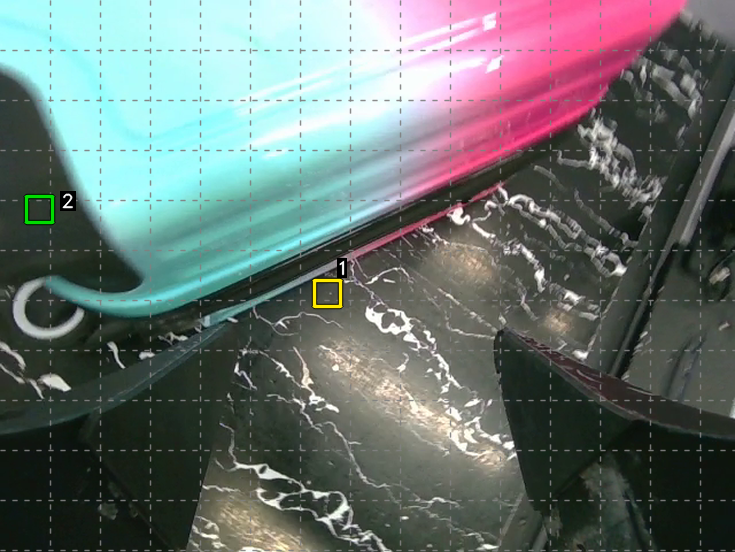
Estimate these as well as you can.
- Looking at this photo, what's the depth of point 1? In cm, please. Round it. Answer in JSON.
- {"answer_cm": 39}
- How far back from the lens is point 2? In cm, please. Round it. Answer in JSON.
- {"answer_cm": 15}
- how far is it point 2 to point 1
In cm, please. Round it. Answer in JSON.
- {"answer_cm": 26}
